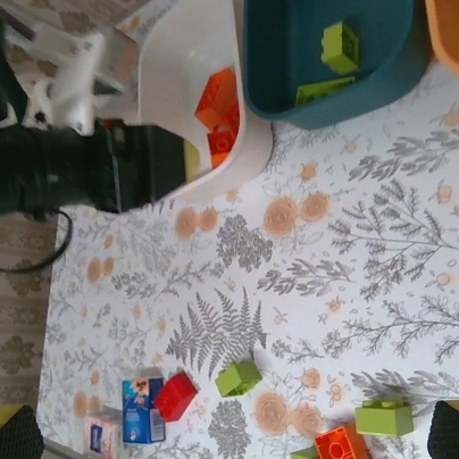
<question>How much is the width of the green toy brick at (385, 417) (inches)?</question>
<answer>Roughly 1 inch</answer>
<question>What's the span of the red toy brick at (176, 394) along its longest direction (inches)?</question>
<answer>Roughly 2 inches</answer>
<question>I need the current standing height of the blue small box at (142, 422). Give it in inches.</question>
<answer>Roughly 1 inch</answer>
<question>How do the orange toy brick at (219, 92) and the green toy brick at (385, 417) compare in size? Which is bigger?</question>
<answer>The orange toy brick</answer>
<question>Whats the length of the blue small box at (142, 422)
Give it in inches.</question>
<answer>Roughly 3 inches</answer>
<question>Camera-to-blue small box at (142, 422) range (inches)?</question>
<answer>Roughly 20 inches</answer>
